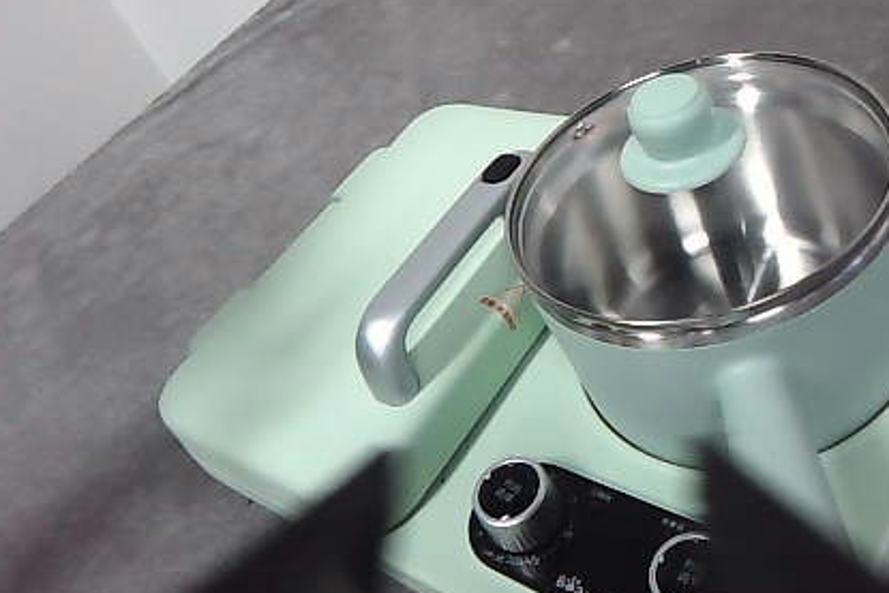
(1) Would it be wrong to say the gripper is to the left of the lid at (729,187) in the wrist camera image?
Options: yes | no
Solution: no
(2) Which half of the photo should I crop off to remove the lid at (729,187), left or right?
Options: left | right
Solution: right
